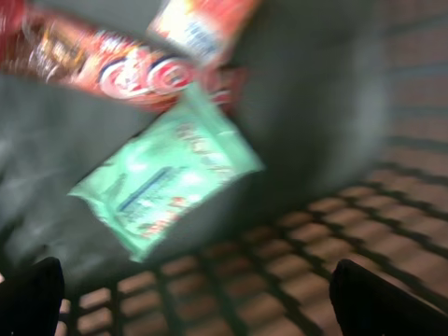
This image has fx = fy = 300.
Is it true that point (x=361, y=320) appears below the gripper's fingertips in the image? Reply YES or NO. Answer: YES.
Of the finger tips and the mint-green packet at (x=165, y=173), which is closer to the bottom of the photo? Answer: The finger tips are nearer the bottom of the photo than the mint-green packet at (x=165, y=173).
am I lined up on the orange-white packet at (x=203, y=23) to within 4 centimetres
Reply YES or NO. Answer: NO
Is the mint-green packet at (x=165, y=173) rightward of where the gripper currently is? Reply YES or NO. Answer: NO
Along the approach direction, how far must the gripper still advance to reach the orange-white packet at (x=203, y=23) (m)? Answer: 0.173 metres ahead.
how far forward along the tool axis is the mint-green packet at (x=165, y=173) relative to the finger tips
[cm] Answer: 12.9 centimetres from the fingertips.
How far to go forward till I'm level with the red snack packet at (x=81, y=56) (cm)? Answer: Estimated 14.6 centimetres.
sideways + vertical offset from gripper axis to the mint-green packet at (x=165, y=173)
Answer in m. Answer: The gripper should go 0.022 metres to the left and 0.030 metres down.
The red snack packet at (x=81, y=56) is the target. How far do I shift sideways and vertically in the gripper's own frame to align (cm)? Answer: To center the red snack packet at (x=81, y=56) on the tool axis, the gripper moves 7.7 centimetres to the left and 5.0 centimetres up.
